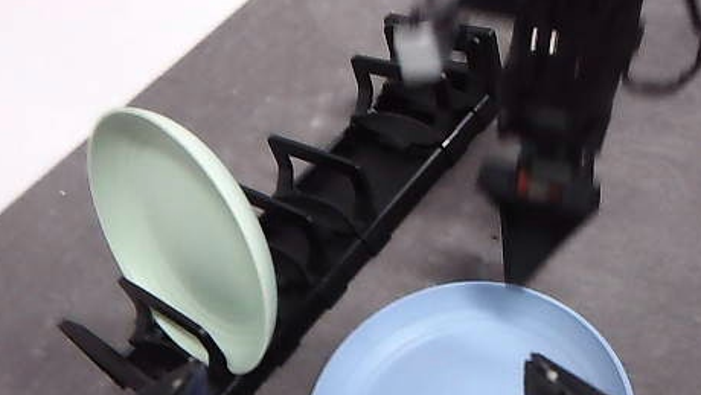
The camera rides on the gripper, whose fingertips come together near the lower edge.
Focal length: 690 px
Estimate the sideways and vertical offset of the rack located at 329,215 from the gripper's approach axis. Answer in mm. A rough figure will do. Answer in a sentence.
Move 31 mm to the left and 107 mm down.
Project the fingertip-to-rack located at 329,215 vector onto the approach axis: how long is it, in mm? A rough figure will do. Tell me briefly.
422 mm or so.
